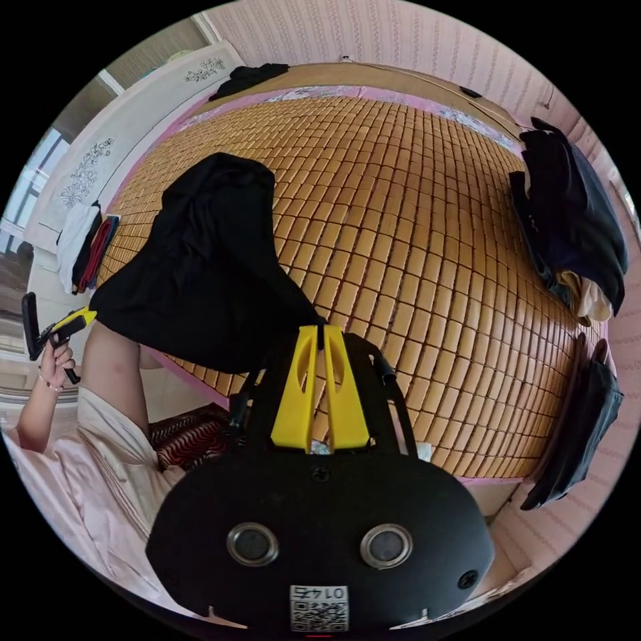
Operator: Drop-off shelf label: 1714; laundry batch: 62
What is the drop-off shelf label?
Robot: The drop-off shelf label is 1714.
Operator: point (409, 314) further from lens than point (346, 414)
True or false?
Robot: true
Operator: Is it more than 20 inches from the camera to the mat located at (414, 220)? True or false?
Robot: false
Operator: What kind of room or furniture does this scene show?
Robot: A bed in a bedroom
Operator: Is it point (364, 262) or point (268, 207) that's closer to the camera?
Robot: point (364, 262)
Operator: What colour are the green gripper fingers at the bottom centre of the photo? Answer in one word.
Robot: Yellow
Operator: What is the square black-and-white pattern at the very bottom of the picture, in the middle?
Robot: It is a QR code on a white sticker.
